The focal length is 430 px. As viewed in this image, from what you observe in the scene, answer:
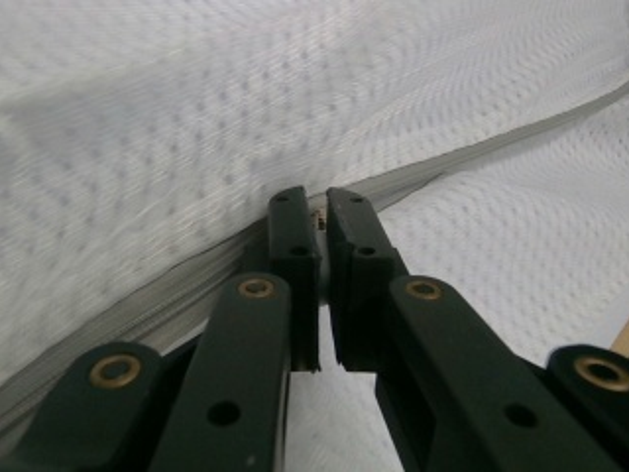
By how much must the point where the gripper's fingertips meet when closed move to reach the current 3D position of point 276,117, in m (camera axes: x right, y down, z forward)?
(-0.009, -0.030, 0.015)

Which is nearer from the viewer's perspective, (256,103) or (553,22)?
(256,103)

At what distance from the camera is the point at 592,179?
0.768ft

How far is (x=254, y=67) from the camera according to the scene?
12.2 centimetres

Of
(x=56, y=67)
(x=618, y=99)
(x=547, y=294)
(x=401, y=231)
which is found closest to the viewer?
(x=56, y=67)

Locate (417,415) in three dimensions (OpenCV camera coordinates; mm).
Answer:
(16, 28, 68)

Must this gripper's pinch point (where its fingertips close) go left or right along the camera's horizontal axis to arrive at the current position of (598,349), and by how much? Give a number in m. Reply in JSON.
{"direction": "right", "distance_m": 0.045}

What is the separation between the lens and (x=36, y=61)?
8.6 centimetres

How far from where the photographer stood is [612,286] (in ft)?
0.74

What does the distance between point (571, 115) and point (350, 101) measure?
14.5cm

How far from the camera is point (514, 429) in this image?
0.163 feet

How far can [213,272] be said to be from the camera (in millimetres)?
101

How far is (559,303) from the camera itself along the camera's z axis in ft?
0.64

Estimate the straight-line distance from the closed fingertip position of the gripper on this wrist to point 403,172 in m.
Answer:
0.06

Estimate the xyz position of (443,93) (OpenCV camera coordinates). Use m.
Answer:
(0.052, -0.058, 0.177)

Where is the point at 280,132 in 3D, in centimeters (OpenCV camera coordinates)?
(-1.0, -3.0, 12.3)

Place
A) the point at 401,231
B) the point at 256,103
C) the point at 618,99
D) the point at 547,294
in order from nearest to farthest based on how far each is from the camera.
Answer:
the point at 256,103 → the point at 401,231 → the point at 547,294 → the point at 618,99

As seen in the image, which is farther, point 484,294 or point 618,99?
point 618,99

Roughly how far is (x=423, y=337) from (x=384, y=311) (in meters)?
0.01

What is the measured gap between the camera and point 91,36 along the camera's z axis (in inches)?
3.71

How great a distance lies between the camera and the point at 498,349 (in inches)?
2.46

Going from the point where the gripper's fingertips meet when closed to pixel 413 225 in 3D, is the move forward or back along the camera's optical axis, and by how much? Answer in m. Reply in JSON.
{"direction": "forward", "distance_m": 0.047}

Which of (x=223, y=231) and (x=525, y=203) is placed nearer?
(x=223, y=231)

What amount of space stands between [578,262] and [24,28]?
23.1 centimetres

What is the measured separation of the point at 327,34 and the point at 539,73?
12.5cm

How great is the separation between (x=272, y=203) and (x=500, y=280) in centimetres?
11.3

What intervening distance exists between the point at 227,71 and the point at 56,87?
0.143 feet
